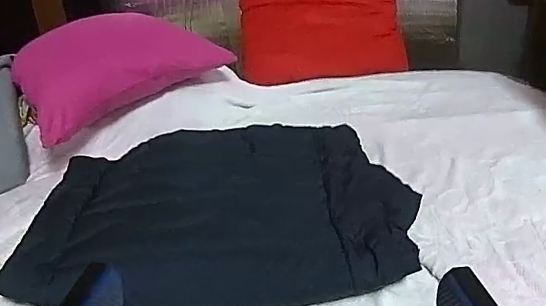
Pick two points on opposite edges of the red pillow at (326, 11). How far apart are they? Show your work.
Real size ≈ 38.9 cm
Opposite edges: (240, 20), (396, 4)
Size in pixels = sqrt((396 - 240)^2 + (20 - 4)^2) = 157 px
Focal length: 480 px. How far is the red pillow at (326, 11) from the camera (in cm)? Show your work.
Distance from the camera = focal length * real size / size in pixels = 480 * 38.9 / 157 = 118.9 cm
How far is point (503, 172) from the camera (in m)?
0.635
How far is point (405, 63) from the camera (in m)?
1.086
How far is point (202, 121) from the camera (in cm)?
86.9
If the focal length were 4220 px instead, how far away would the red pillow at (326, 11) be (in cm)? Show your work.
Distance from the camera = focal length * real size / size in pixels = 4220 * 38.9 / 157 = 1045.6 cm
